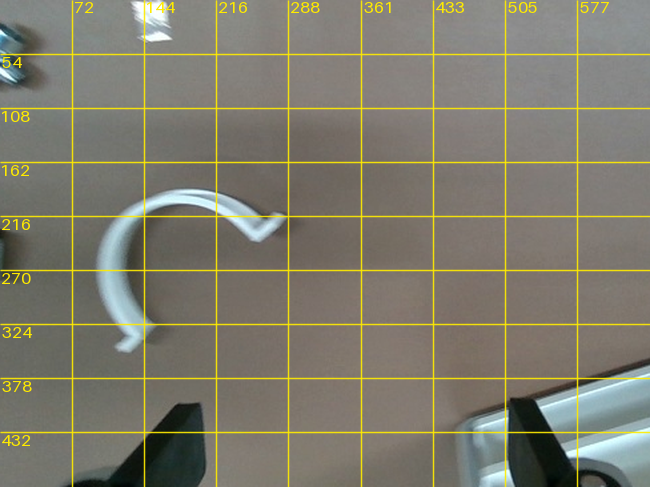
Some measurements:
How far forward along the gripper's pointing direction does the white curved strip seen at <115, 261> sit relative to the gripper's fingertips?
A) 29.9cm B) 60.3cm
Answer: A) 29.9cm
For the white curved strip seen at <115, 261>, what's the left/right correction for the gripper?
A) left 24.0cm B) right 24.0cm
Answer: A) left 24.0cm
